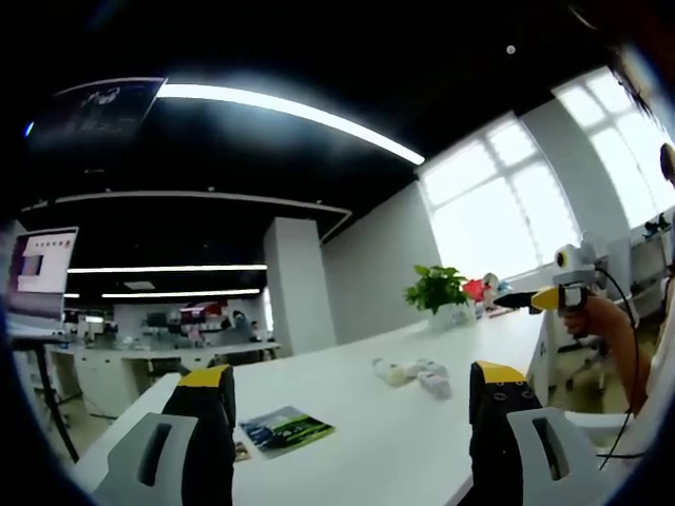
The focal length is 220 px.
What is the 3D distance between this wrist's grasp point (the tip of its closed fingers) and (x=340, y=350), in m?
1.081

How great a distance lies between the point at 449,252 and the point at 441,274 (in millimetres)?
1559

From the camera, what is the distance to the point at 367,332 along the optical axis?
11.453ft

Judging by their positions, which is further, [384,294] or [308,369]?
[384,294]

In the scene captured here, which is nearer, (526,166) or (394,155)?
(526,166)

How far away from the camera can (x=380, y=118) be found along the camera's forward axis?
2083 millimetres

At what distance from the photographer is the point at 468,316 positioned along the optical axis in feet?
3.190

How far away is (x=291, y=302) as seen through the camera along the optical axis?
2.920 metres

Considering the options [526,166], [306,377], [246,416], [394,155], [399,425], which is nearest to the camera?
[399,425]

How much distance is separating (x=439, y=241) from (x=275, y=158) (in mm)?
2287

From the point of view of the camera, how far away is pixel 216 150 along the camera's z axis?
79.71 inches

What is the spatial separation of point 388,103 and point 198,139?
212.1 centimetres

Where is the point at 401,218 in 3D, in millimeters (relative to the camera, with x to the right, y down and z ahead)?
(730, -656, 2993)

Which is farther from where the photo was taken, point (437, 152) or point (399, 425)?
point (437, 152)

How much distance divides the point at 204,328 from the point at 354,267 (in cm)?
371.5

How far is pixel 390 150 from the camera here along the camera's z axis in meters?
2.146

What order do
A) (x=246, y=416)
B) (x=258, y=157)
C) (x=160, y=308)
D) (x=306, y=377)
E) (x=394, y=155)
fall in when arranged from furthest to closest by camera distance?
1. (x=160, y=308)
2. (x=394, y=155)
3. (x=258, y=157)
4. (x=306, y=377)
5. (x=246, y=416)

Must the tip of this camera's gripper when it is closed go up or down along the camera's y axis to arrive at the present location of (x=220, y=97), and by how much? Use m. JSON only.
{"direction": "up", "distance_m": 1.292}

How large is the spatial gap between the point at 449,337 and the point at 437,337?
9.5 centimetres

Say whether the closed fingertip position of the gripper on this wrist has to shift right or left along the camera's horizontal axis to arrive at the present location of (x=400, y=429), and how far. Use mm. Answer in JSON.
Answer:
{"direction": "right", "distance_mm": 72}

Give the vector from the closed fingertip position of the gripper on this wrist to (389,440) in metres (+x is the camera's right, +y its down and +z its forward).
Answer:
(0.054, 0.168, 0.091)

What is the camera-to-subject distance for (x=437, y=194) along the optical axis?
8.530ft

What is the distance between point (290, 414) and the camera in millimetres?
337

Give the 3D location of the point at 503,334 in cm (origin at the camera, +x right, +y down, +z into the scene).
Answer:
(47.9, 21.2, 54.6)

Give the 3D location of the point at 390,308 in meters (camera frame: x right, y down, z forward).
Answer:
(0.602, 0.603, 3.116)

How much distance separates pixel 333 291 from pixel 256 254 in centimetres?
198.5

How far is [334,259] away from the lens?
4.239 meters
